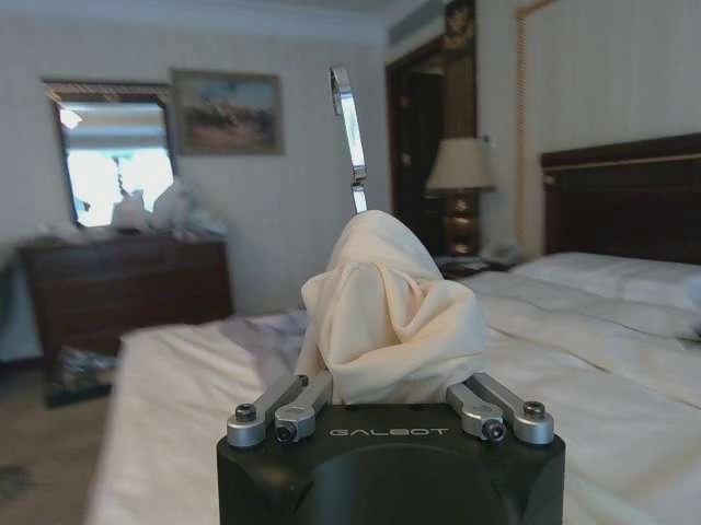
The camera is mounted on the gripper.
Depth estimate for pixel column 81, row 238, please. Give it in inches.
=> About 101.4 in
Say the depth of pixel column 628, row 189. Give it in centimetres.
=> About 193.4 cm
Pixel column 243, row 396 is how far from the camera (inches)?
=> About 38.8 in
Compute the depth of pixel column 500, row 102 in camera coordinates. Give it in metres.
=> About 2.598 m
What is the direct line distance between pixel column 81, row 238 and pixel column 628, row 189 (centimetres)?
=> About 294.9 cm
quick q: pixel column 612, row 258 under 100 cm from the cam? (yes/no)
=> No
